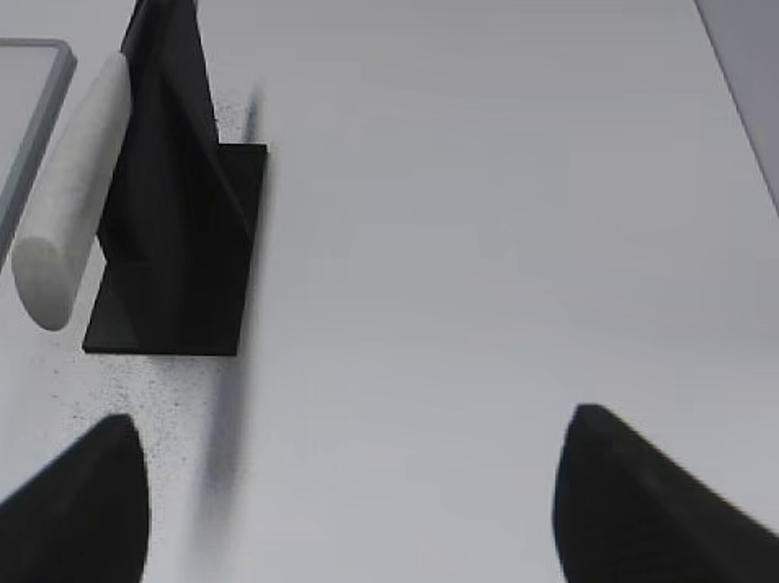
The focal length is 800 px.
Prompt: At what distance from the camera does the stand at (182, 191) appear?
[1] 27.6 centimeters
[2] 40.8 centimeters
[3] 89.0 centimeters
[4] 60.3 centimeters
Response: 2

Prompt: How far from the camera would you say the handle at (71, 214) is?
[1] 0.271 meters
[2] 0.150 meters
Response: 1

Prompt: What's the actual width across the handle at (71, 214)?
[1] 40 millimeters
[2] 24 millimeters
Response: 2

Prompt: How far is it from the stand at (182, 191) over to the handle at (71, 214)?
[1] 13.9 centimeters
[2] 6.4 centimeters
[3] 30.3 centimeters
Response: 1

